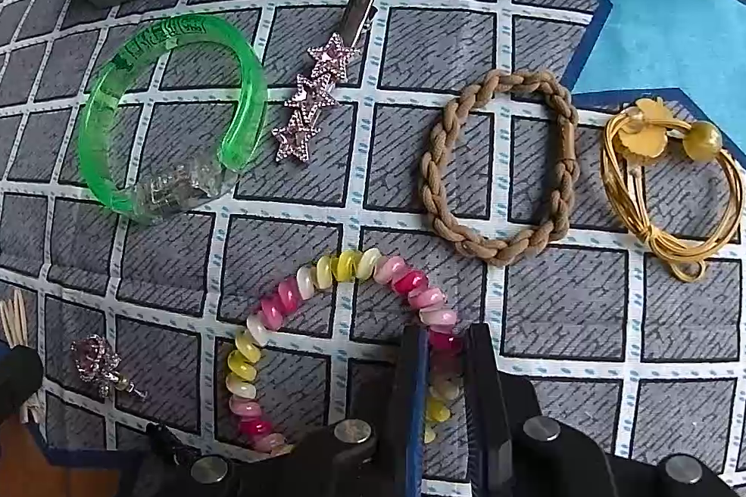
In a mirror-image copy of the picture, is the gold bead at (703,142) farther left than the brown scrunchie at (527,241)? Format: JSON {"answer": "yes"}
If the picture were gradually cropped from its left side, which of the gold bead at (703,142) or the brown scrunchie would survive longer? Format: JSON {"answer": "the gold bead"}
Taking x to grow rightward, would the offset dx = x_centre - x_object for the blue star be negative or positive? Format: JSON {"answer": "negative"}
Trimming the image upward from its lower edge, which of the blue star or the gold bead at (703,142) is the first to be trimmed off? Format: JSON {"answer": "the gold bead"}
